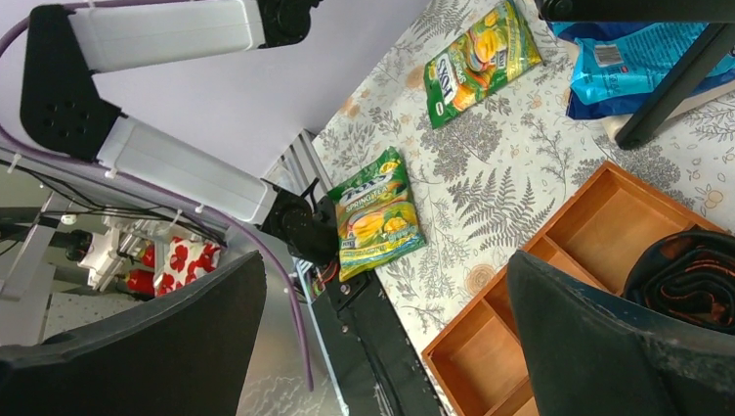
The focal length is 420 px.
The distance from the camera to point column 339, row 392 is 54.5cm.
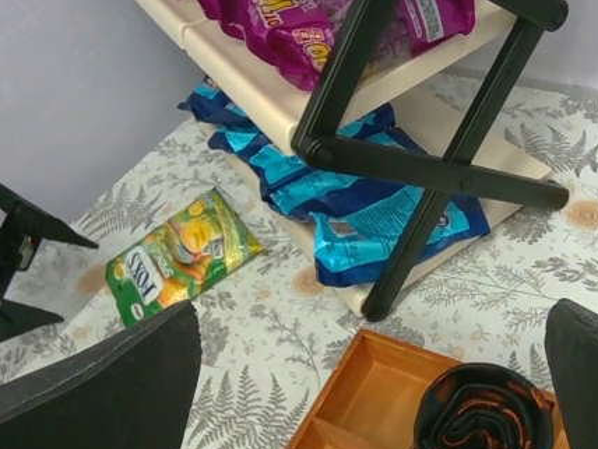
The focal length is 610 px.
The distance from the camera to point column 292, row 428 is 52.4cm.
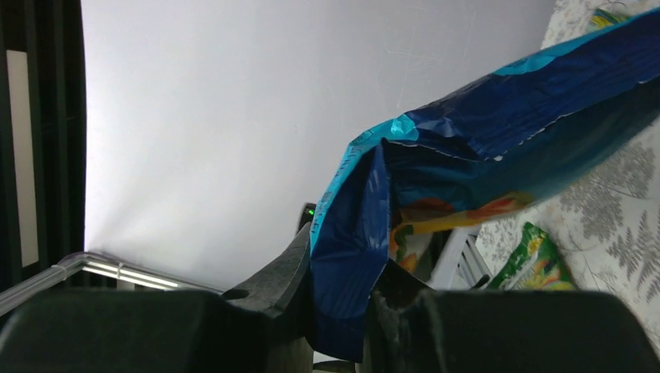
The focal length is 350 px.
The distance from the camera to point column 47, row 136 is 203.8cm.
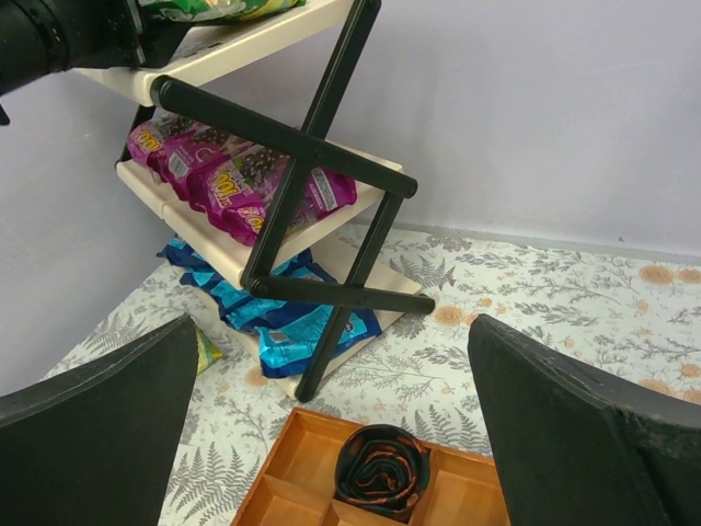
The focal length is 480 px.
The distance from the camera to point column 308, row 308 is 67.2cm.
